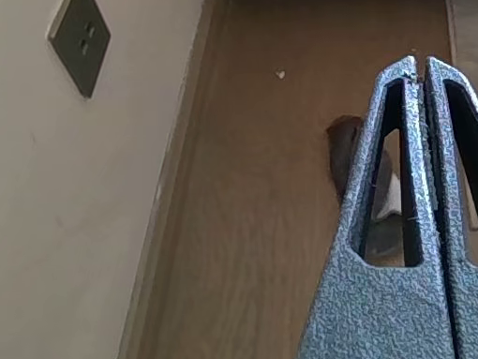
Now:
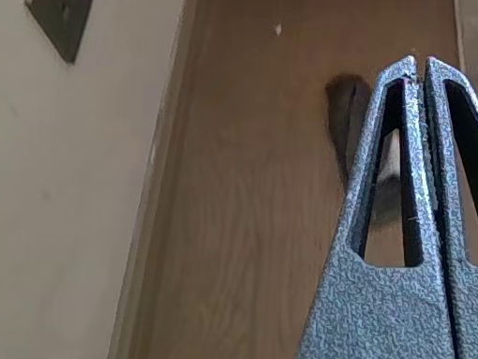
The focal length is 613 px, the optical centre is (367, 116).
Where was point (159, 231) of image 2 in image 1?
[163, 268]
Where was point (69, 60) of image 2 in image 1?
[86, 95]
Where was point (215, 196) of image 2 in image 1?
[218, 235]
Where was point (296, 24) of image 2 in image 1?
[299, 70]
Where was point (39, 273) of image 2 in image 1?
[50, 298]
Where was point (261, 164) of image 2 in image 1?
[264, 204]
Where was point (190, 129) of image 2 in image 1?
[195, 170]
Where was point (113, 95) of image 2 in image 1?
[124, 131]
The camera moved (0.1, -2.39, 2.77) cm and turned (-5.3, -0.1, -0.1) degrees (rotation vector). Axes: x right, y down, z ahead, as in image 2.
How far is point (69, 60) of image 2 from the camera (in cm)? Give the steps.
In image 1: (86, 95)
Lens distortion: small
Corrected for the turn = (86, 95) rotated by (5.3, 0.1, 0.1) degrees = (85, 37)
Disparity in y = 37 - 60 = -23 px
Pixels from centre = 37 - 116 = -79 px
Depth = (focal length * move down - pixels from centre * move ahead) / disparity = (613 * (-2.39) - (-79) * 2.77) / (-23) = (-1465.07 - (-218.83)) / (-23) = -1246.24 / (-23) = 54.2 cm
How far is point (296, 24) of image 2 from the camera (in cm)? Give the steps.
In image 1: (299, 70)
Lens distortion: small
Corrected for the turn = (299, 70) rotated by (5.3, 0.1, 0.1) degrees = (299, 12)
Disparity in y = 12 - 24 = -12 px
Pixels from centre = 12 - 116 = -104 px
Depth = (focal length * move down - pixels from centre * move ahead) / disparity = (613 * (-2.39) - (-104) * 2.77) / (-12) = (-1465.07 - (-288.08)) / (-12) = -1176.99 / (-12) = 98.1 cm
